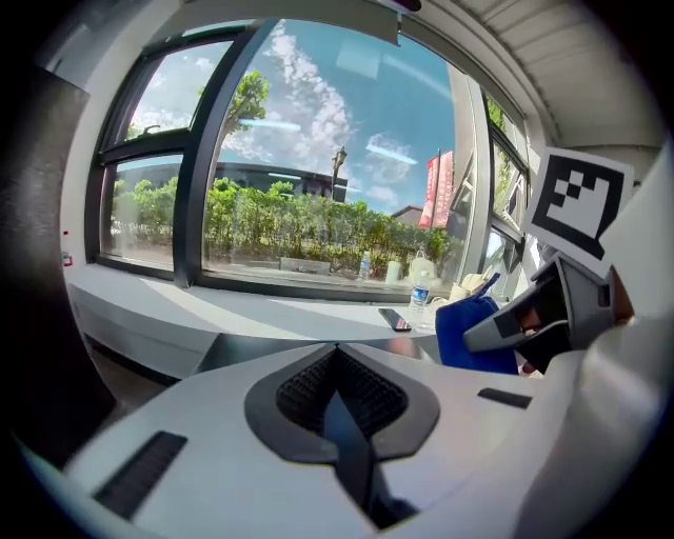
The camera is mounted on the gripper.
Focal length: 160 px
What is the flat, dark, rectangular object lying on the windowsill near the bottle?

A smartphone

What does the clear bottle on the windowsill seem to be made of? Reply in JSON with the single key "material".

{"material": "plastic"}

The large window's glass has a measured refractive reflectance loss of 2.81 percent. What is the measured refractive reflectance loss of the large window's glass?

The large window's glass has a measured refractive reflectance loss of 2.81 percent.

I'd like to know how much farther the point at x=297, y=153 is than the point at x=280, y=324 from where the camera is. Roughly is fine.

~15 cm

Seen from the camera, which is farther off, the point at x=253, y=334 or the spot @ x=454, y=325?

the point at x=253, y=334

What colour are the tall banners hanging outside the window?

Red

